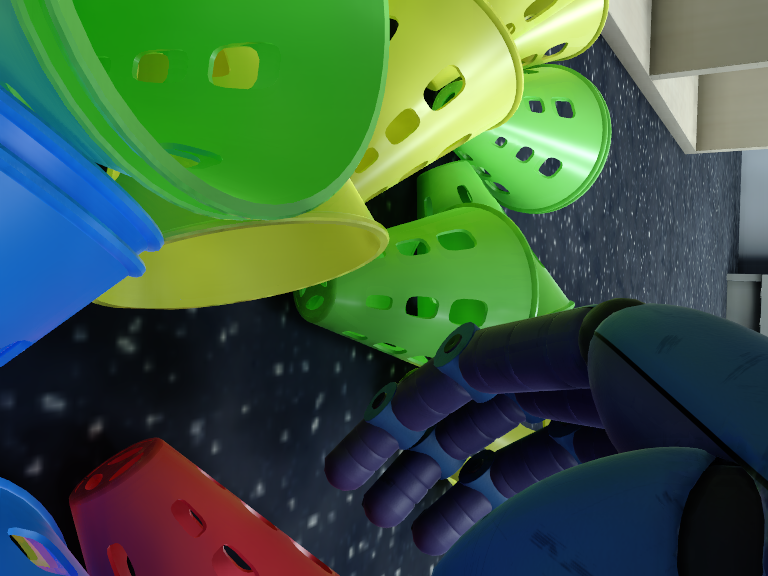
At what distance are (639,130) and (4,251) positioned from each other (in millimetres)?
789

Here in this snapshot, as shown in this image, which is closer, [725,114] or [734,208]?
[725,114]

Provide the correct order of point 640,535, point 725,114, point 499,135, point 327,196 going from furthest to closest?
point 725,114 → point 499,135 → point 327,196 → point 640,535

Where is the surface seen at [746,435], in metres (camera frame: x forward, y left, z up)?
(0.083, -0.043, -0.018)

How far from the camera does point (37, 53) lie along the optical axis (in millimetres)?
82

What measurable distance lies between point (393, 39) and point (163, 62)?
0.092 meters

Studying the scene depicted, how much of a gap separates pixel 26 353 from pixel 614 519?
14.1cm

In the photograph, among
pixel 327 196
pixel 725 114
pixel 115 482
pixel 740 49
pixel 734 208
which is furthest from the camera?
pixel 734 208

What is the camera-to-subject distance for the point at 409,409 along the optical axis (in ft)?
0.628

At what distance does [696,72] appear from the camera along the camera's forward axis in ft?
2.340

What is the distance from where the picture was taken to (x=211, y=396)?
0.218 meters

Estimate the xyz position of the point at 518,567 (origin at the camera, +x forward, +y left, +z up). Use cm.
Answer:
(8.9, -1.7, -3.6)

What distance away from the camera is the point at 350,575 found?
0.954ft

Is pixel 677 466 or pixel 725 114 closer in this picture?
pixel 677 466

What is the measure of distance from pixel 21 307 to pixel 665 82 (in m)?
0.850

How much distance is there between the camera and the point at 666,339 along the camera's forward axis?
4.23 inches

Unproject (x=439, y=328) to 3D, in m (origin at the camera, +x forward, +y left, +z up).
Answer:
(0.254, -0.020, -0.015)

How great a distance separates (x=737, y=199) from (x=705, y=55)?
1.548m

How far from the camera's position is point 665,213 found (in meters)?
0.954

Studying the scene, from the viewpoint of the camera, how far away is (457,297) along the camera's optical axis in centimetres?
25.3

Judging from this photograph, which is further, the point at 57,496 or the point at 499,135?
the point at 499,135

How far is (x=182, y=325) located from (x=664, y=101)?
763 mm

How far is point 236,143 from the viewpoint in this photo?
0.442ft
